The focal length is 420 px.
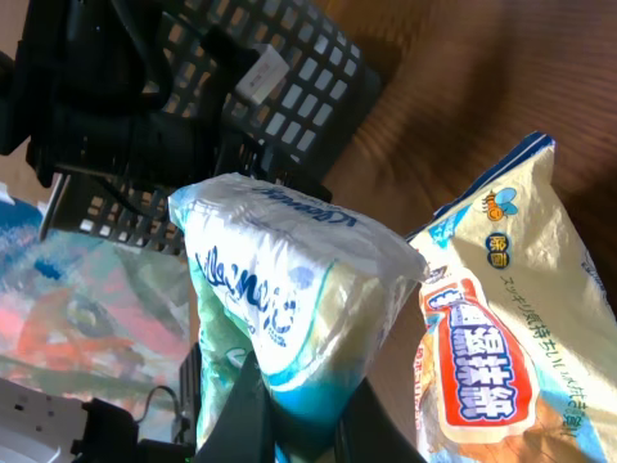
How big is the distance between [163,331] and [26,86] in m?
0.918

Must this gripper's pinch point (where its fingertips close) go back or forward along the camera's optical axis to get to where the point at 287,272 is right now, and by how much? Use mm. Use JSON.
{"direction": "back", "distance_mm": 19}

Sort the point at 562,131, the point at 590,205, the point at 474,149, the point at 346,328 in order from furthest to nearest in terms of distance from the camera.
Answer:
the point at 474,149 → the point at 562,131 → the point at 590,205 → the point at 346,328

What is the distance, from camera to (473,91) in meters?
0.370

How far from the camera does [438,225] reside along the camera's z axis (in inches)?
9.49

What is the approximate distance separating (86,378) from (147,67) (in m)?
1.063

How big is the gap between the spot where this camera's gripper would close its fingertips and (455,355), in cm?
16.2

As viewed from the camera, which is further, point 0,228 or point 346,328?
point 0,228

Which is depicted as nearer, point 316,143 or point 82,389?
point 316,143

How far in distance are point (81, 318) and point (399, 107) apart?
908 mm

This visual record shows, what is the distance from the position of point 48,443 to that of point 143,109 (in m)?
0.328

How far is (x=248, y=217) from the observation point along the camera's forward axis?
3.56 inches

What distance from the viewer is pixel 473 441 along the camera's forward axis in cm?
20.8

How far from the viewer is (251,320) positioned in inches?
3.21

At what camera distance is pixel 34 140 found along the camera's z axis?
0.875 feet

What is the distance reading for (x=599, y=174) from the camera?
0.251m

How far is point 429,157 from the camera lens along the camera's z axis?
1.262 feet

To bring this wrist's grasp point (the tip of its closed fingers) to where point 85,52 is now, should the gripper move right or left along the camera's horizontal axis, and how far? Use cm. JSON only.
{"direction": "left", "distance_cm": 13.1}

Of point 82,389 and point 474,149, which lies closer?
point 474,149

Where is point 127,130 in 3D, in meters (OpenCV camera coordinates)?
(-0.123, -0.069, 0.277)

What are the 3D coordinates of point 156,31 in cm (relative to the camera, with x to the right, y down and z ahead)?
(-9.8, -12.9, 26.3)

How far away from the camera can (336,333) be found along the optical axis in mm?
69

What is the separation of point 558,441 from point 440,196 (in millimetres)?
207

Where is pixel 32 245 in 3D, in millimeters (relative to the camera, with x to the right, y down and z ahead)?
(-601, 30, 877)

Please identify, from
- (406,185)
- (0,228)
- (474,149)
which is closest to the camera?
(474,149)

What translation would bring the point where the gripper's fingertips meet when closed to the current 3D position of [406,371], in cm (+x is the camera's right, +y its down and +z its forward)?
(7.7, 6.9, 21.7)

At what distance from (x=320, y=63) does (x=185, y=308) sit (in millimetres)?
778
